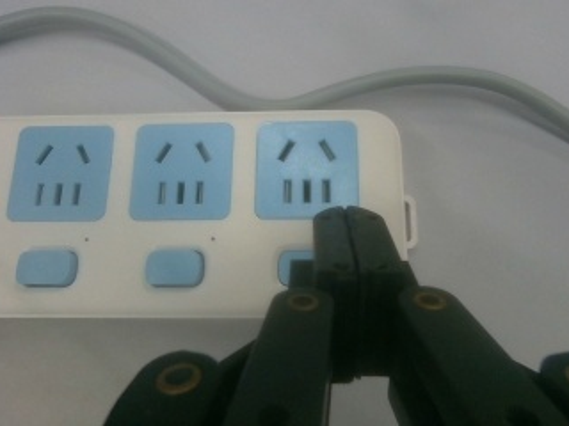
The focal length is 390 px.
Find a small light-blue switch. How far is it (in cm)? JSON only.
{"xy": [48, 265], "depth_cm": 12.4}
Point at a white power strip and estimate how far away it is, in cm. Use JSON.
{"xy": [116, 215], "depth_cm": 12.9}
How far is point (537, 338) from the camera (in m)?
0.15
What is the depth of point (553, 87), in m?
0.17
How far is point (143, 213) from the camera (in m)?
0.13
